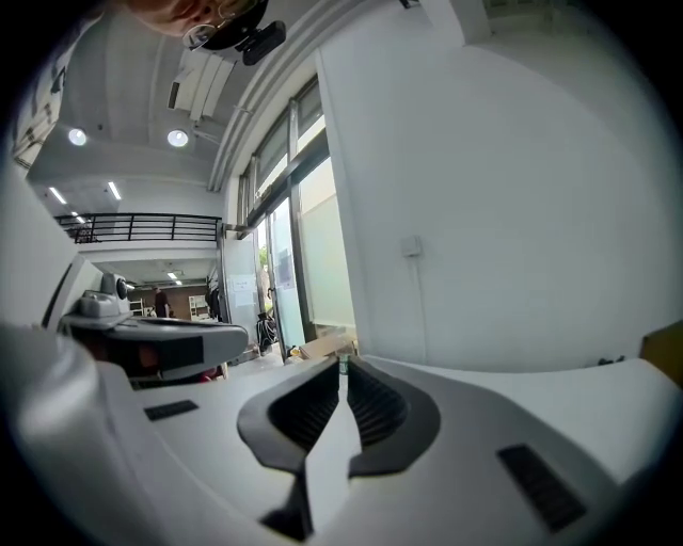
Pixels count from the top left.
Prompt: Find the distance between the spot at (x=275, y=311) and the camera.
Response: Roughly 213 centimetres.

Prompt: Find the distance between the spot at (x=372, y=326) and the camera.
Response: Roughly 80 centimetres.

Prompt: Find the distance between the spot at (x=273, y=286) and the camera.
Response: Roughly 217 centimetres.

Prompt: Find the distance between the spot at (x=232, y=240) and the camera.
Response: Roughly 271 centimetres.

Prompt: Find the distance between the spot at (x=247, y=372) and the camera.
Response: Roughly 196 centimetres.

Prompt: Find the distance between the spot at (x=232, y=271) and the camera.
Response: Roughly 266 centimetres.

